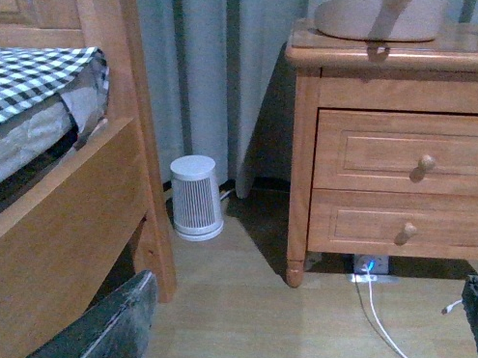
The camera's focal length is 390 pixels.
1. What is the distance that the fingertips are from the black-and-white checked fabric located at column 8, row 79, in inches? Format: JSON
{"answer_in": 16.6}
